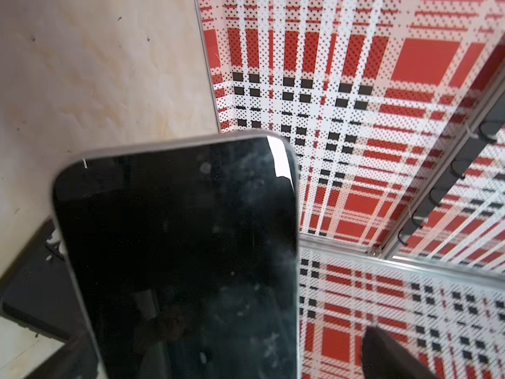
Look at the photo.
Expressed in the hand's own frame, the displacement to the phone near (196, 259) is 0.9 cm to the left, 3.3 cm up and 0.3 cm forward.
